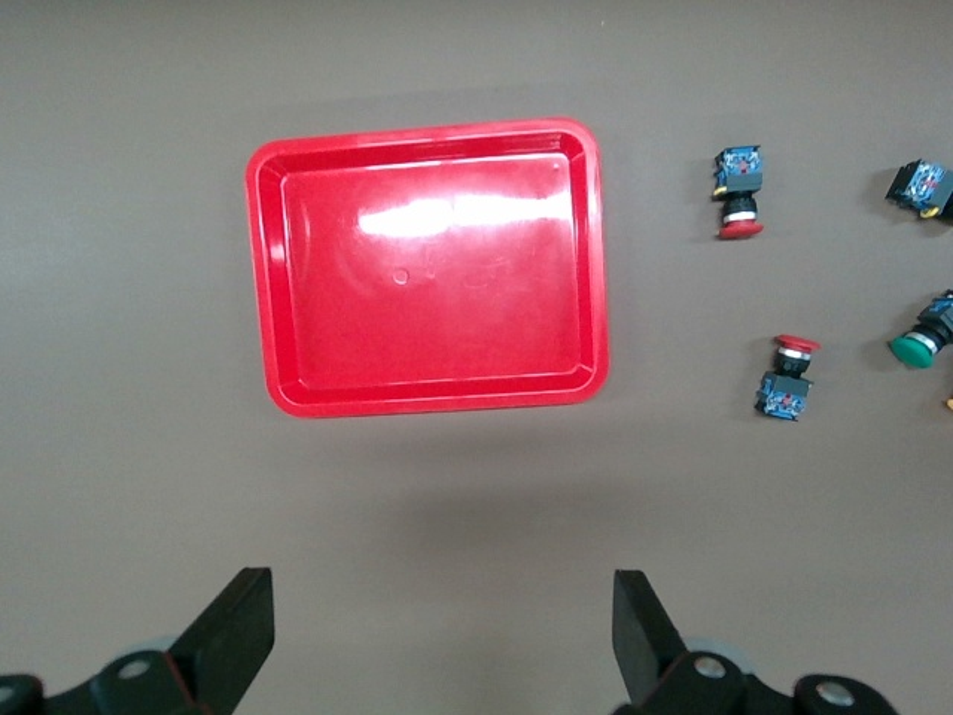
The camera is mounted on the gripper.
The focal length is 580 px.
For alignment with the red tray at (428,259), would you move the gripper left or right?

left

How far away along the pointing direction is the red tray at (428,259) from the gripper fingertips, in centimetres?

41.4

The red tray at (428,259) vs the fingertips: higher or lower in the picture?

higher

